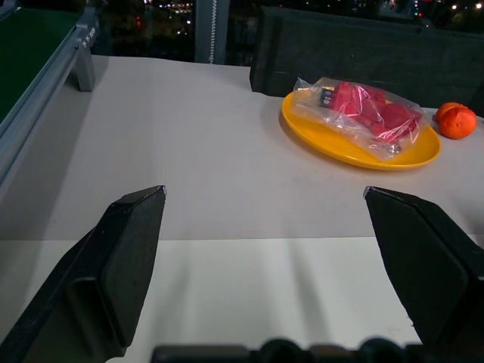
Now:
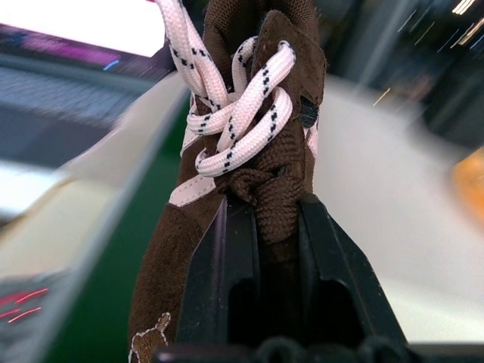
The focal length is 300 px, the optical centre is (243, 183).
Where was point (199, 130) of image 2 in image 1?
out of view
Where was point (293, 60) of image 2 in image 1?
out of view
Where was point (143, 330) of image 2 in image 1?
out of view
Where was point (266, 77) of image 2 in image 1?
out of view
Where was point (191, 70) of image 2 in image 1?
moved
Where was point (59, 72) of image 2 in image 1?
out of view
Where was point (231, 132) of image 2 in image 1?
out of view
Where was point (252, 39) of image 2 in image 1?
out of view
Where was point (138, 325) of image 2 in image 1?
on the gripper
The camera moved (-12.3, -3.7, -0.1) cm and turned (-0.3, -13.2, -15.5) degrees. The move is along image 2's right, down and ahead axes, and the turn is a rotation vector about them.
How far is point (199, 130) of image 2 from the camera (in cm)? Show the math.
In image 1: out of view, so can't triangulate
Depth by eye ≈ 9.1 cm
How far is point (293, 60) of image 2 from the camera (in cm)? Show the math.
In image 1: out of view, so can't triangulate
Depth by eye ≈ 8.6 cm
